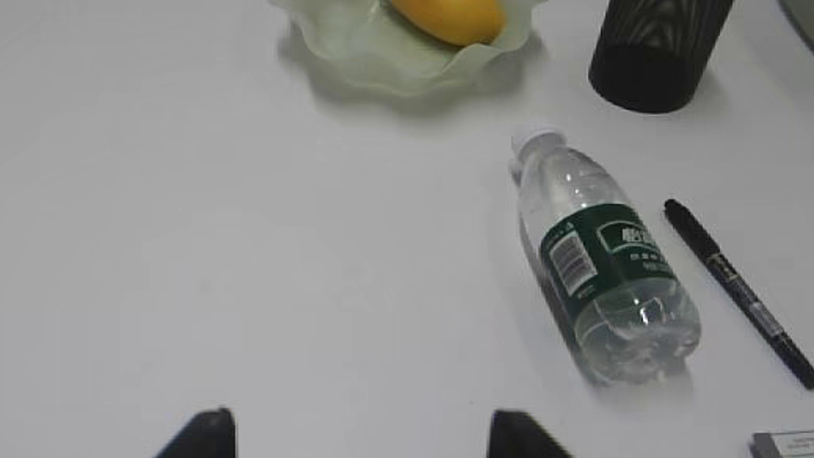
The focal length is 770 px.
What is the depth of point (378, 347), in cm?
42.4
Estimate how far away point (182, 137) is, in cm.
53.8
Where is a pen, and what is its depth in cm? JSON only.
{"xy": [689, 228], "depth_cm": 47.9}
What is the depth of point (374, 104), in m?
0.567
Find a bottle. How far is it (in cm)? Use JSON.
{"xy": [632, 317], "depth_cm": 38.4}
